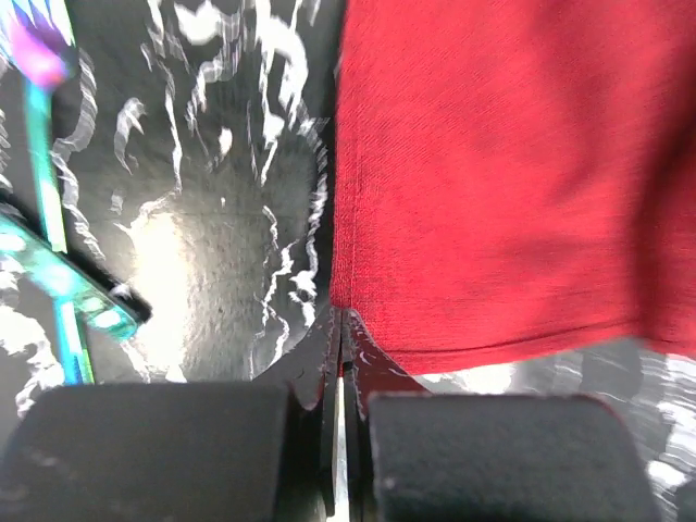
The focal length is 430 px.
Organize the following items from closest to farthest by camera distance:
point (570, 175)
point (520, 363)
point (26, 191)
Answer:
point (26, 191) → point (570, 175) → point (520, 363)

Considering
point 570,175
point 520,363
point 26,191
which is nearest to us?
point 26,191

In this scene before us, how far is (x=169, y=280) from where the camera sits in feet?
0.604

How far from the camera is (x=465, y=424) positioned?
0.042 meters

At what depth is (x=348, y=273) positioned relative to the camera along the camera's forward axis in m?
0.169

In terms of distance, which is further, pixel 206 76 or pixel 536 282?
pixel 536 282

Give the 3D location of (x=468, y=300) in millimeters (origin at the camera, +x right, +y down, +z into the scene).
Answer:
(53, 16, 189)

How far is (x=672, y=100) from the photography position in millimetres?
195

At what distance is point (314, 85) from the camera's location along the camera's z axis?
0.182 meters

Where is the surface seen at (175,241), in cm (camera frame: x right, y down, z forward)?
(-7.5, -1.0, 18.2)

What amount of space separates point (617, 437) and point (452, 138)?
0.163m

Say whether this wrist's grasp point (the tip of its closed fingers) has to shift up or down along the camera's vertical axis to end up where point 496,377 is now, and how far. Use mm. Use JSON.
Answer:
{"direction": "down", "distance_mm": 39}

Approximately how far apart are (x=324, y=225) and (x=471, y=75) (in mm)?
90

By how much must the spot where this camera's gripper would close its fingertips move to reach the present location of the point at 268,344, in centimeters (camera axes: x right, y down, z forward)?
(-3.6, 1.7, 4.7)

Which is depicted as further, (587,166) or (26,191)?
(587,166)

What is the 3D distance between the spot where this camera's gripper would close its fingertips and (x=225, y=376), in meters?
0.078

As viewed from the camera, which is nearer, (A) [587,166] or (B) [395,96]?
(B) [395,96]

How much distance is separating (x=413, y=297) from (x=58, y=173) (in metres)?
0.155

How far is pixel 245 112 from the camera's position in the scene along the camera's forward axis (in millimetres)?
179

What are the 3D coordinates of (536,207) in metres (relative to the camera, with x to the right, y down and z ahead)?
(0.085, -0.026, 0.192)

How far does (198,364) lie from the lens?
0.630ft

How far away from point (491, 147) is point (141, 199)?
151 mm

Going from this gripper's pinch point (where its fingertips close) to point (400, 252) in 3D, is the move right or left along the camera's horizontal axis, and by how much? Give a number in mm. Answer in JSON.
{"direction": "right", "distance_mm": 23}

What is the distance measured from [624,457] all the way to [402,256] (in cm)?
14.9

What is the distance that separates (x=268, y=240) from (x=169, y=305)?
52 millimetres

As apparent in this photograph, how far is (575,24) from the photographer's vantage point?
0.609ft

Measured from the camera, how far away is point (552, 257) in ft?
0.646
